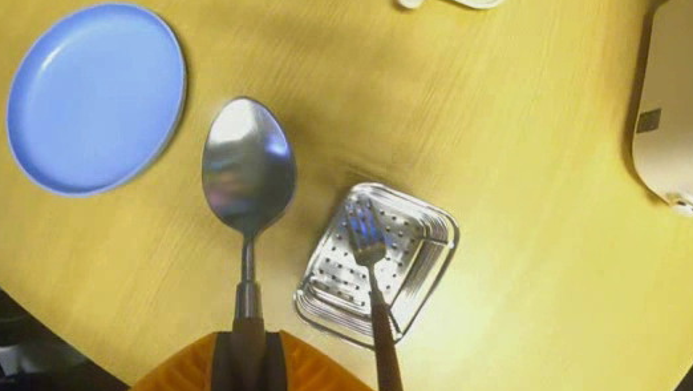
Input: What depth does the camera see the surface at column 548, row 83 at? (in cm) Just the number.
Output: 36.1
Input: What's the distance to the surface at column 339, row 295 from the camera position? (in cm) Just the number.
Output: 32.7
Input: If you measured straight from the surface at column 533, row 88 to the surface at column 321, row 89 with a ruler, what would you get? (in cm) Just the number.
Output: 19.3
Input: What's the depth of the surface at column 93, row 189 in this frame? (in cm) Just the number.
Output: 33.6
